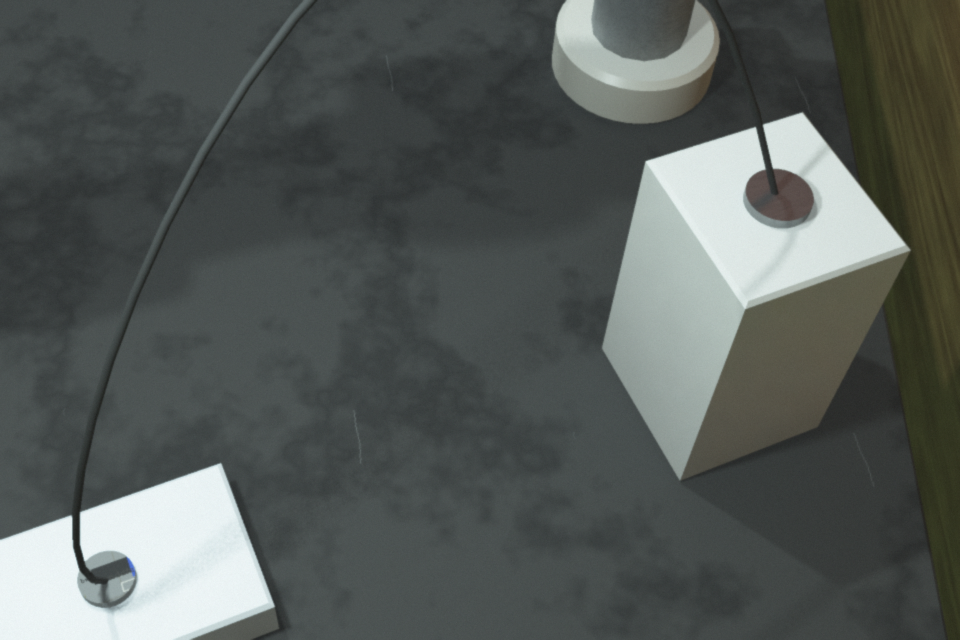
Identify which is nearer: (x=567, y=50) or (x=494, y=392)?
(x=494, y=392)

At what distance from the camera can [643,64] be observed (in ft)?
2.482

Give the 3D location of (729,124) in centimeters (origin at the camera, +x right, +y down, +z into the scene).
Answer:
(15.0, -11.8, 78.1)

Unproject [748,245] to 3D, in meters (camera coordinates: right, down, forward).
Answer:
(0.111, -0.031, 0.534)

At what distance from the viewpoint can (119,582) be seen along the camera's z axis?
558 millimetres

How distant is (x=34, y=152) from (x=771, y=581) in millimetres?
467

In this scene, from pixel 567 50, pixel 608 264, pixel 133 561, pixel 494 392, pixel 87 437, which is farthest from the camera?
pixel 567 50

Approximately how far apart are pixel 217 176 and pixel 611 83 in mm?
233

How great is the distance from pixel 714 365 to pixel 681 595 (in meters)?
0.118

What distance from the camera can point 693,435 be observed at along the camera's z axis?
1.985 ft

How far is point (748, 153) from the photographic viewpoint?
0.564 metres

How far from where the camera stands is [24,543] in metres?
0.572

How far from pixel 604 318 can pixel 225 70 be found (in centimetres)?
28.2

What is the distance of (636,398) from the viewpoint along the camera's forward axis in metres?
0.657

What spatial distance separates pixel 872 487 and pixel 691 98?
0.260 metres

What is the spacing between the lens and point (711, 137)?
774 mm

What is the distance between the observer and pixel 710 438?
611mm

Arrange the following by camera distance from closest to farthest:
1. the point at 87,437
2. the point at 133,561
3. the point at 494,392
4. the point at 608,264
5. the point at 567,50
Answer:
1. the point at 87,437
2. the point at 133,561
3. the point at 494,392
4. the point at 608,264
5. the point at 567,50

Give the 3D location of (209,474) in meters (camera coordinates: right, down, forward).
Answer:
(-0.124, 0.071, 0.596)

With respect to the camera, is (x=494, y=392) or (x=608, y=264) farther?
(x=608, y=264)

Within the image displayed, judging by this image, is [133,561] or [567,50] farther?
[567,50]

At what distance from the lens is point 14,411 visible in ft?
2.108

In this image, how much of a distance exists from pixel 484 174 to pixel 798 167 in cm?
23.2
